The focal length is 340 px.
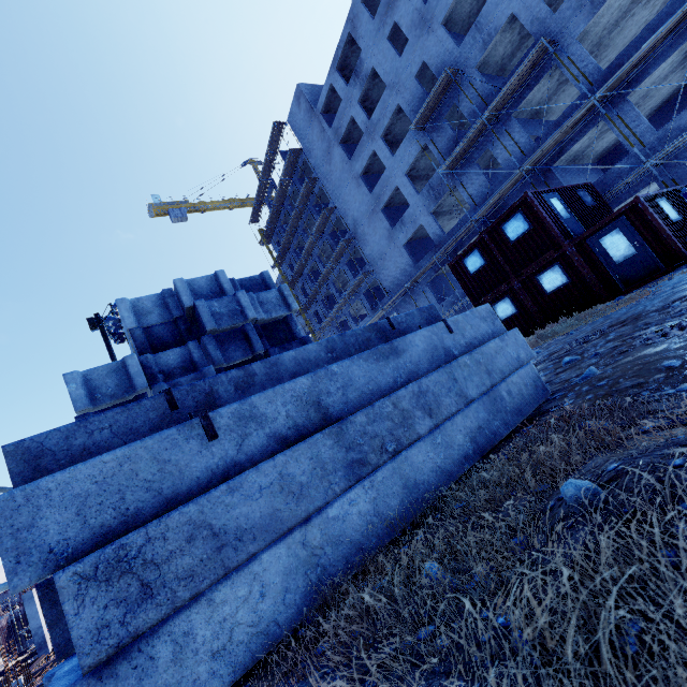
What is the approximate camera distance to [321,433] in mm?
2135

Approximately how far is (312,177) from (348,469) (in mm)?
40250

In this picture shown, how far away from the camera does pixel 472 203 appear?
23.9 m

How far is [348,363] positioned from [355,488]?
860 mm

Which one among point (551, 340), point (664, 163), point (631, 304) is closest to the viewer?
point (631, 304)

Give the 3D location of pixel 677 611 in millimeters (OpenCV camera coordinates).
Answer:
(581, 466, 597)

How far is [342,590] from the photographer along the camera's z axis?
1.70 m

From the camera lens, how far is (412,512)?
6.90 ft

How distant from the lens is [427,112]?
23.5m

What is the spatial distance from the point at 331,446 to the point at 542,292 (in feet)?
49.0

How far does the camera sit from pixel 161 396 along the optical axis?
94.6 inches

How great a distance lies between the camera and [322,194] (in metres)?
39.2

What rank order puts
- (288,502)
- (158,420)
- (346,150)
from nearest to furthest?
1. (288,502)
2. (158,420)
3. (346,150)

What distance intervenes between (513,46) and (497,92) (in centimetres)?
431

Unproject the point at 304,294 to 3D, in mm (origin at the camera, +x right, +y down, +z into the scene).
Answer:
(-5411, -6745, 47438)

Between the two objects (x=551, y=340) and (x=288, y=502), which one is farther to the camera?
(x=551, y=340)

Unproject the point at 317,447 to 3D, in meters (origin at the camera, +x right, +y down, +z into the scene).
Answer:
(-0.16, 0.63, 2.08)

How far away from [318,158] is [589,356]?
1472 inches

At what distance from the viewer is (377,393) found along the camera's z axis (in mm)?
2537

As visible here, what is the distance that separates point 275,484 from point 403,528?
0.86 metres

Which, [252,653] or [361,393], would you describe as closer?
[252,653]

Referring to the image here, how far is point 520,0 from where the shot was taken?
60.0ft

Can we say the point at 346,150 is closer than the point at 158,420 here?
No
